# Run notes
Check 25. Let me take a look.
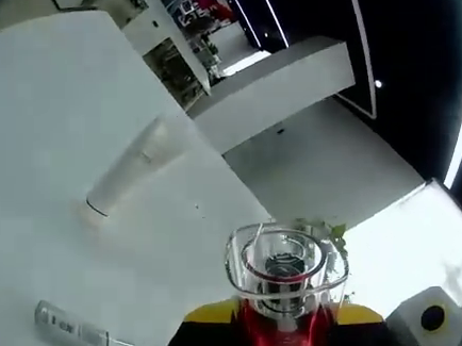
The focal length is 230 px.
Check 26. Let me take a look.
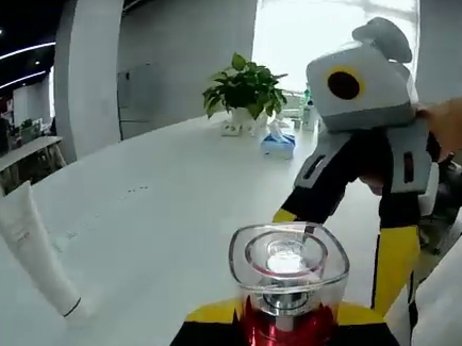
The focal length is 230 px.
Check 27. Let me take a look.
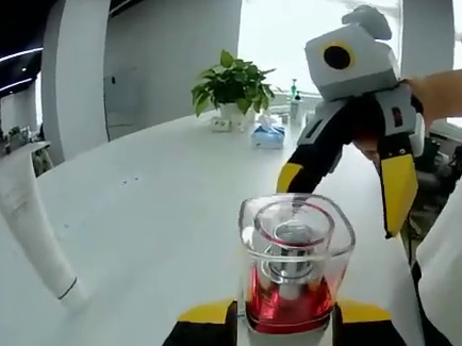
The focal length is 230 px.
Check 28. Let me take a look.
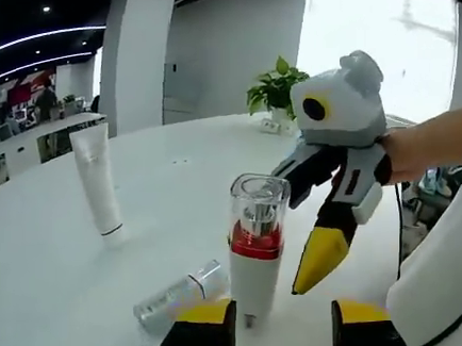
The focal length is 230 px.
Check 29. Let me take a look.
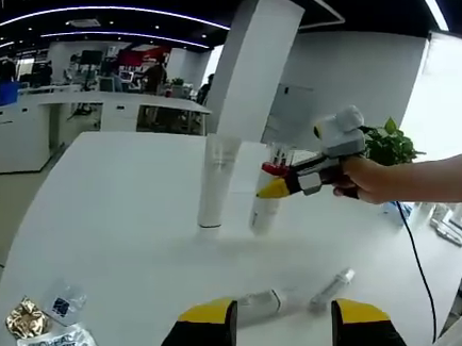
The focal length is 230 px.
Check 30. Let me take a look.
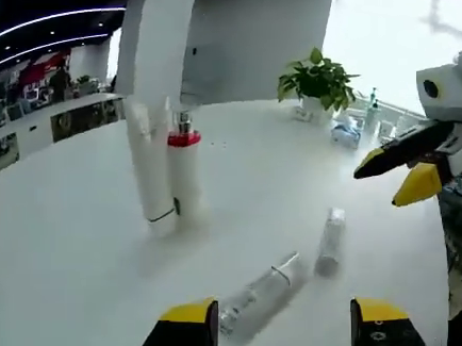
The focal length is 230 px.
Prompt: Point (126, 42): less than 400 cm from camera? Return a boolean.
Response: true

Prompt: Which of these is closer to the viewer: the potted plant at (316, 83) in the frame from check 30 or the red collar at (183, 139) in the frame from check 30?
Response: red collar

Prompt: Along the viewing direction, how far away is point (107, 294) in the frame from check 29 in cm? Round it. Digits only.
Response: 23

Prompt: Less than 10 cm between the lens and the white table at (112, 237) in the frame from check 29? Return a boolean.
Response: false

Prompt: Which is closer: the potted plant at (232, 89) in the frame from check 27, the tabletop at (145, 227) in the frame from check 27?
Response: tabletop

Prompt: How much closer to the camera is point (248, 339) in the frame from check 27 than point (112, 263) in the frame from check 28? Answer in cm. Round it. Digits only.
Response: 12

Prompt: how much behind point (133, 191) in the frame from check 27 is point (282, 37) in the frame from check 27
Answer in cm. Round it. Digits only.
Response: 154

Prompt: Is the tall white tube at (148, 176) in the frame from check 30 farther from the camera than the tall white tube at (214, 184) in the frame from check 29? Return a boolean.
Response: false

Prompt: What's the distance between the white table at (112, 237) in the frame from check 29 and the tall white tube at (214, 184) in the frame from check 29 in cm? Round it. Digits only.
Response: 20

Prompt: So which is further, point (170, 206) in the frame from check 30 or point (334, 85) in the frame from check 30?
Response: point (334, 85) in the frame from check 30

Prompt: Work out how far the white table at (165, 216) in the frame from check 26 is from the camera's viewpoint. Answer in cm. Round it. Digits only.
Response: 43

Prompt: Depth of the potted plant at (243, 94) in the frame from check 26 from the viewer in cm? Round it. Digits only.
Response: 91

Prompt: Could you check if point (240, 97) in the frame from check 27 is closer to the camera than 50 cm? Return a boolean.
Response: false

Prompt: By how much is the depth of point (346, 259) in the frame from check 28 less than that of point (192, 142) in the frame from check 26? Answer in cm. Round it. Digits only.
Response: 65

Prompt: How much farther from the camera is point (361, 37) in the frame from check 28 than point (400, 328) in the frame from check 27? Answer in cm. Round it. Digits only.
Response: 161

